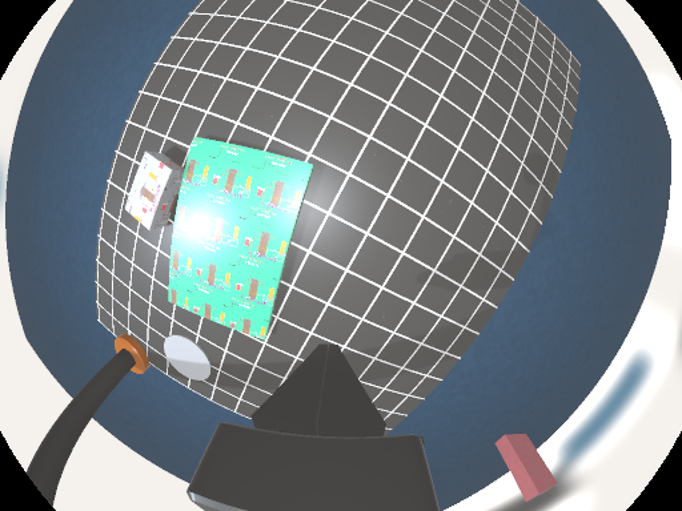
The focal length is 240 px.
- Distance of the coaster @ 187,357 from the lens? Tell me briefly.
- The camera sees the coaster @ 187,357 at a depth of 32.4 cm.
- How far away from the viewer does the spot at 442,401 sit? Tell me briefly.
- In this image, the depth of the spot at 442,401 is roughly 133.1 cm.
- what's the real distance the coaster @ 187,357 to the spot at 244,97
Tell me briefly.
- Between the coaster @ 187,357 and the spot at 244,97, the distance is 40.8 cm.
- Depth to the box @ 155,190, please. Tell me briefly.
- The camera is separated from the box @ 155,190 by 22.2 cm.
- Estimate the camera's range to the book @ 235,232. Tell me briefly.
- The depth of the book @ 235,232 is 26.1 cm.
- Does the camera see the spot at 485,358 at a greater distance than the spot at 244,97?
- Yes
